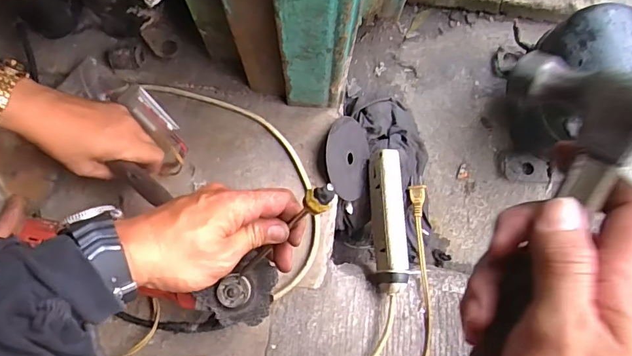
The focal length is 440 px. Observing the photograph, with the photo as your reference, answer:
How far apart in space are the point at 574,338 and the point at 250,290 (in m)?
0.308

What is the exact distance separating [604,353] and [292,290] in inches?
14.72

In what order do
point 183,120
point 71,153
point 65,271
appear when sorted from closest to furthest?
point 65,271, point 71,153, point 183,120

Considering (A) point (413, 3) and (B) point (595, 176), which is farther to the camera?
(A) point (413, 3)

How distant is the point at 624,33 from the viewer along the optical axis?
496 millimetres

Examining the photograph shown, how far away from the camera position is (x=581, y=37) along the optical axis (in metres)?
0.502

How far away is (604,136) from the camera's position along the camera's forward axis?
20.6cm

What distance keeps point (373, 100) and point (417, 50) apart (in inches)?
5.09

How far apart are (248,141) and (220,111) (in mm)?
51

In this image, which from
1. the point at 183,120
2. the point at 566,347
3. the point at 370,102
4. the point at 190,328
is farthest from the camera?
the point at 370,102

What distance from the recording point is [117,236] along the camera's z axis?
30.0 centimetres

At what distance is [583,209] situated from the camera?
208 mm

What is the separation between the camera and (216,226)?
1.051ft

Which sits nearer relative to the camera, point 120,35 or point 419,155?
point 120,35

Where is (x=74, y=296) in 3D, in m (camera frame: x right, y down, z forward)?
(-0.146, 0.071, 0.275)

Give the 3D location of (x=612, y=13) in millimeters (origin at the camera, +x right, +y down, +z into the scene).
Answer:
(341, -189, 500)

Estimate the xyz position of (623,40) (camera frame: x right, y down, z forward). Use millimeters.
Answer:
(350, -156, 494)

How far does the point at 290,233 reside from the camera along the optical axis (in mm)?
362

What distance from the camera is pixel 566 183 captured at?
0.216 meters

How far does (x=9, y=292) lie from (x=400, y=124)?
0.495 m

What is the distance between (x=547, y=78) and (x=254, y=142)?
37.3 centimetres

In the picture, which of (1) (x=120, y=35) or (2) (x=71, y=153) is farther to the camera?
(1) (x=120, y=35)

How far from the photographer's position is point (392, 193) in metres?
0.550
